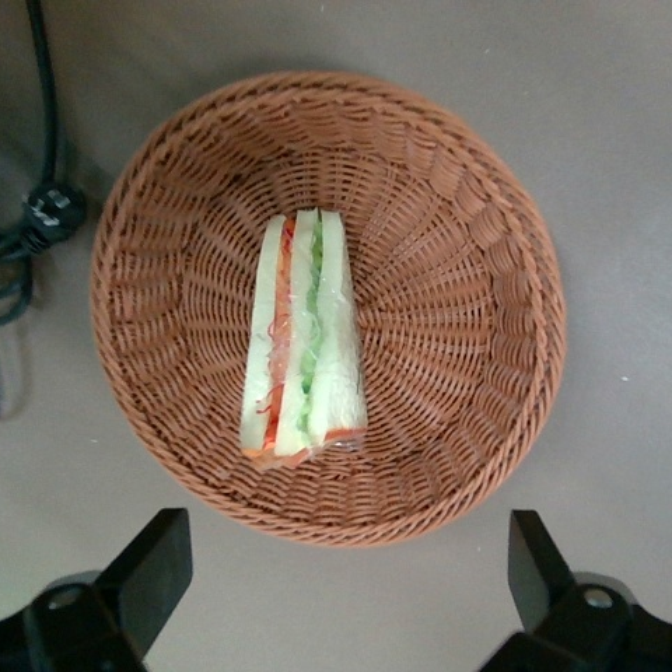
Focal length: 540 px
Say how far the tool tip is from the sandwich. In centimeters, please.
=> 14.3
